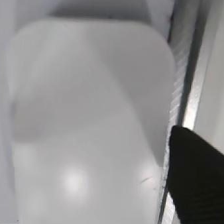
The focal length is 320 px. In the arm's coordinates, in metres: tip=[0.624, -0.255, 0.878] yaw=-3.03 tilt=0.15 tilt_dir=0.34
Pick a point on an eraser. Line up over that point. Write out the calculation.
Eraser: pixel (85, 80)
Spot straight below the gripper: (78, 141)
Gap right in the picture ≈ 0.002 m
Gap up in the picture ≈ 0.025 m
Picture right, in the arm's axes = (cos(yaw), sin(yaw)) = (cos(-3.03), sin(-3.03)) = (-0.994, -0.111)
Picture up, in the arm's axes = (-sin(yaw), cos(yaw)) = (0.111, -0.994)
Move = gap right * picture right + gap up * picture up = 0.002 * (-0.994, -0.111) + 0.025 * (0.111, -0.994) = (0.001, -0.025) m
Target = tip + move = (0.624, -0.255) + (0.001, -0.025) = (0.625, -0.280) m
Distance to move = sqrt(0.001^2 + (-0.025)^2) = 0.025 m
Already lined up (within 0.02 m)? 0.025 >= 0.02, so no
